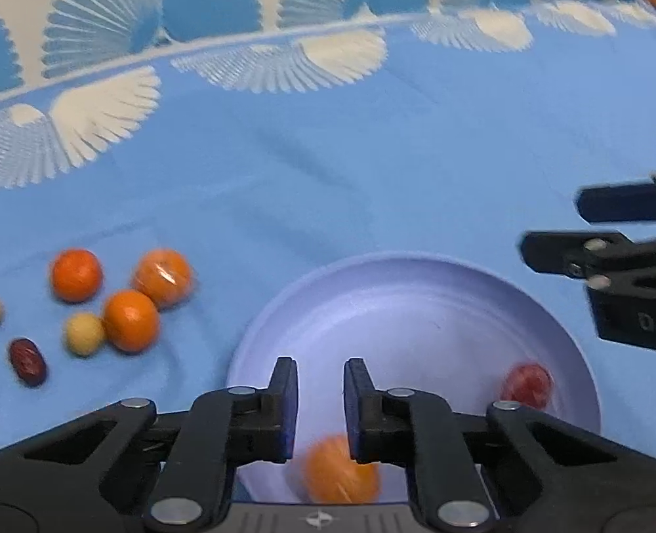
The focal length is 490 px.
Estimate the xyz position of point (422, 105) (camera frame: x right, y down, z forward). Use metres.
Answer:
(0.100, -0.169, 0.489)

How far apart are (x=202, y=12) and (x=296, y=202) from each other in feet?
1.053

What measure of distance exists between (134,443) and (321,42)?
0.600 m

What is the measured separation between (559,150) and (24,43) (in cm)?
57.9

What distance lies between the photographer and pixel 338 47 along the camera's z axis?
57.9 centimetres

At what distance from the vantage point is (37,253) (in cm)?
32.9

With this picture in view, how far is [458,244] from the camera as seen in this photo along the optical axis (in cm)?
35.0

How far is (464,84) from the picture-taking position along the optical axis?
0.532 metres

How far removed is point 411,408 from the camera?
10.1 centimetres

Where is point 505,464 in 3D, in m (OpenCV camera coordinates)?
(0.033, 0.038, 0.083)

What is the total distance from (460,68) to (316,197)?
0.320 m

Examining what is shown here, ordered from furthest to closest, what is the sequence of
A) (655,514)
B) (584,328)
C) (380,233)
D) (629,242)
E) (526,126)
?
(526,126) > (380,233) > (584,328) > (629,242) > (655,514)

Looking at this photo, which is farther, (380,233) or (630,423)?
(380,233)

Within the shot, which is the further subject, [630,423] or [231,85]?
[231,85]

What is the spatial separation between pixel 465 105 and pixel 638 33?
2.184ft

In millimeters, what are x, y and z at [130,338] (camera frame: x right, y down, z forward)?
(-117, 43, 270)

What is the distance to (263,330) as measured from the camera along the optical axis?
26.3 cm

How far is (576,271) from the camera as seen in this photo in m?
0.175

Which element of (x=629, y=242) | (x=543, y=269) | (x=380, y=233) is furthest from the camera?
(x=380, y=233)

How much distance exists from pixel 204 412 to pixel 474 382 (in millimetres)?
211

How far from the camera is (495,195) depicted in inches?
15.43

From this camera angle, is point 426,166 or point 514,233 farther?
point 426,166

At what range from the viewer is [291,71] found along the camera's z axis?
20.77 inches
